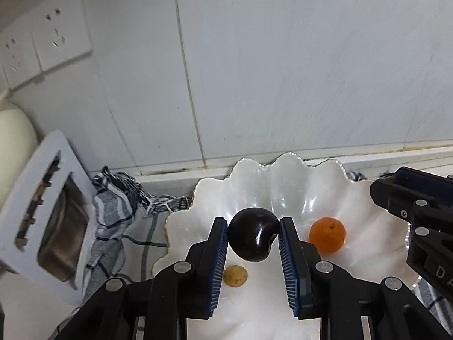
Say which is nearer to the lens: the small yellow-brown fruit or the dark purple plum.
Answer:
the dark purple plum
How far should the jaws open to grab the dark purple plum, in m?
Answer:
approx. 0.025 meters
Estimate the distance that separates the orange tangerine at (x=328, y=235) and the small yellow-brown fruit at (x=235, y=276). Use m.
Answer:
approx. 0.117 meters
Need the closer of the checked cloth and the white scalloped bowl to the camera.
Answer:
the white scalloped bowl
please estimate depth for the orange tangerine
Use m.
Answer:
approx. 0.252 meters
